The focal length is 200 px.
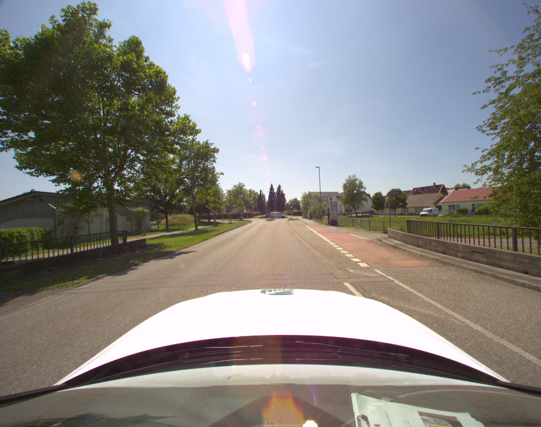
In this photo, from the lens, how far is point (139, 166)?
1542 centimetres

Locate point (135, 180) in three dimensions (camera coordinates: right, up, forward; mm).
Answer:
(-9994, 2285, 14587)

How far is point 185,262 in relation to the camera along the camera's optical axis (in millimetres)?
6746

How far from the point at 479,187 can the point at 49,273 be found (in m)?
15.8

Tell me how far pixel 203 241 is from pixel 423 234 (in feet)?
40.0

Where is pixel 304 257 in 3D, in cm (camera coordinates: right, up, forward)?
(106, -156, 709)

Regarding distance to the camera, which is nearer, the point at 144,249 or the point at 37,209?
the point at 144,249

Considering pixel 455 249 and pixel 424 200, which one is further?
pixel 424 200

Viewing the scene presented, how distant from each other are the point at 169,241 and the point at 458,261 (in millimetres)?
14612

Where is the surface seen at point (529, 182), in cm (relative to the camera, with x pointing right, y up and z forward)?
(761, 89, 603)

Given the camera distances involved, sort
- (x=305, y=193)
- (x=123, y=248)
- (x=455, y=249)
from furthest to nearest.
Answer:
(x=305, y=193), (x=123, y=248), (x=455, y=249)

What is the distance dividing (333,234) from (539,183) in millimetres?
9814

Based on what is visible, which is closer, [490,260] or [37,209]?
[490,260]

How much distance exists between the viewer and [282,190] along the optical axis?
73915 millimetres

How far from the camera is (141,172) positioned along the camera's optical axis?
49.8 ft

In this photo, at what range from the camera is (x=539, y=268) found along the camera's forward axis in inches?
160

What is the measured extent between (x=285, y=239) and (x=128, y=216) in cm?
2302

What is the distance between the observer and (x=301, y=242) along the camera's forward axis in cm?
1063

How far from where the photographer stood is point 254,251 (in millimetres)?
8247

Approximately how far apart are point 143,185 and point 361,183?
67140 millimetres

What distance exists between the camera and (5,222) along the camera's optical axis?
51.2 feet

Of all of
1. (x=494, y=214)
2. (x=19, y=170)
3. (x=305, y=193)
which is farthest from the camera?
(x=305, y=193)

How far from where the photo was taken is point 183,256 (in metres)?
7.86
